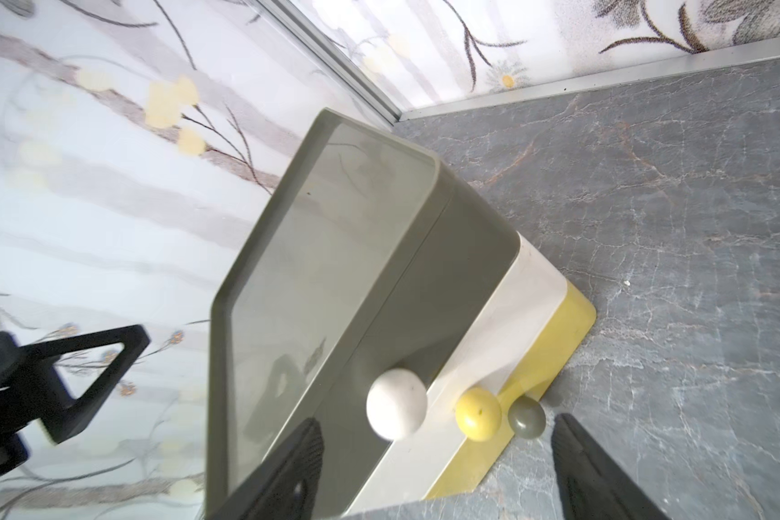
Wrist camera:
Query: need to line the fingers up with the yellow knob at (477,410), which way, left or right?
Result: right
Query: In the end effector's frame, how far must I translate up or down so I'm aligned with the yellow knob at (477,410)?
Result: 0.065 meters down.
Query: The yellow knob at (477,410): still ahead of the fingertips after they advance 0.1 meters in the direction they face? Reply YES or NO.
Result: NO.
